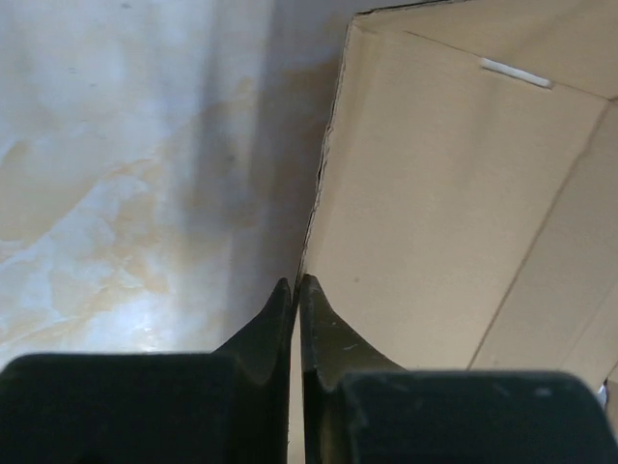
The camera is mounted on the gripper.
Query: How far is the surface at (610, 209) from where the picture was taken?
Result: The depth is 0.265 metres.
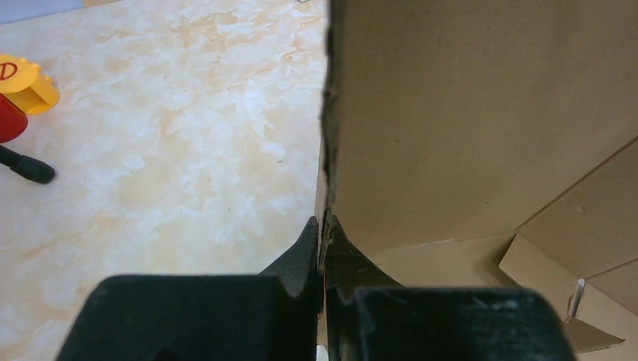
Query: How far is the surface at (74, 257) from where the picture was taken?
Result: The depth is 0.257 metres.
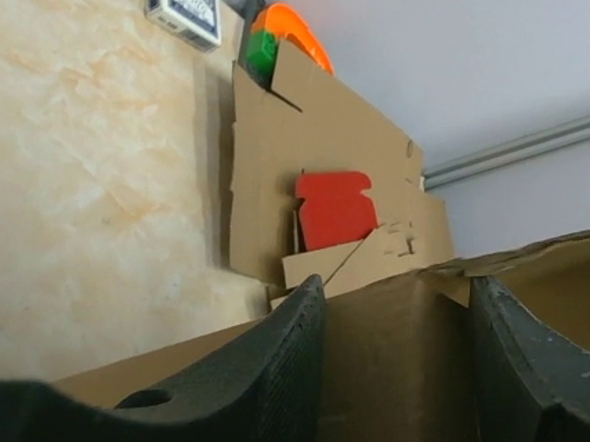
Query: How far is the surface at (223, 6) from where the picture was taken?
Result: The depth is 0.582 metres.
